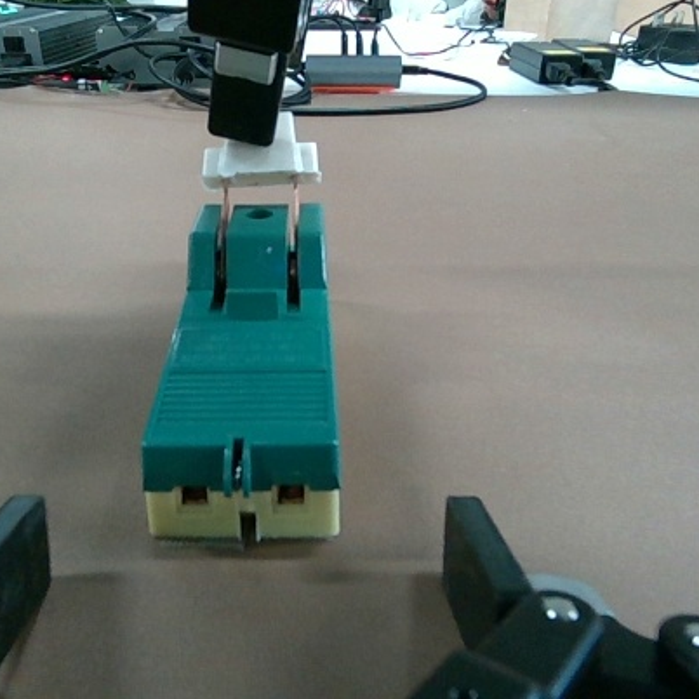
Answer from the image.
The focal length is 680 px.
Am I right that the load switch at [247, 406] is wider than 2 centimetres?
Yes

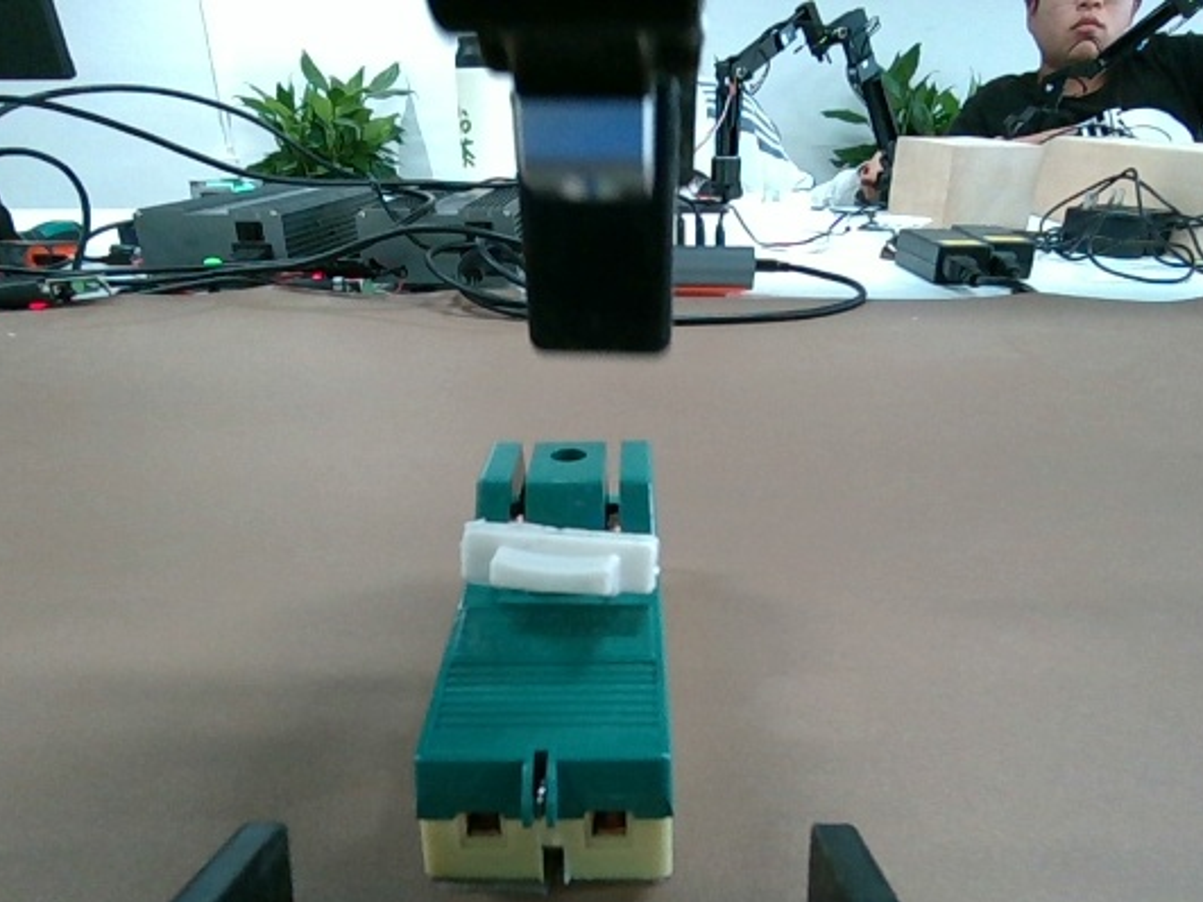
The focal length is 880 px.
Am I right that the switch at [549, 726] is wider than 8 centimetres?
No

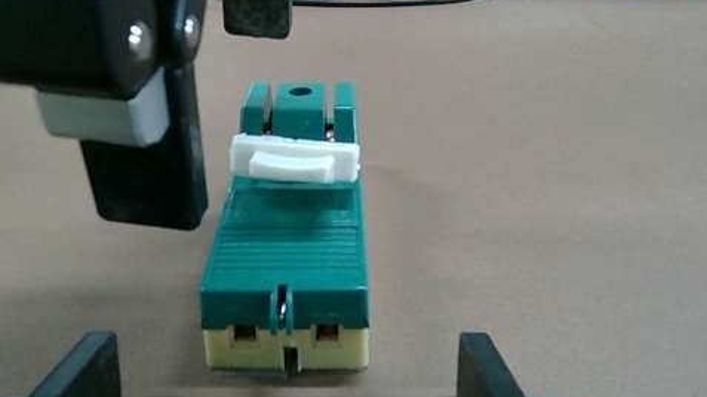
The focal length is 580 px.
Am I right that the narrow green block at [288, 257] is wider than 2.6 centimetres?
Yes

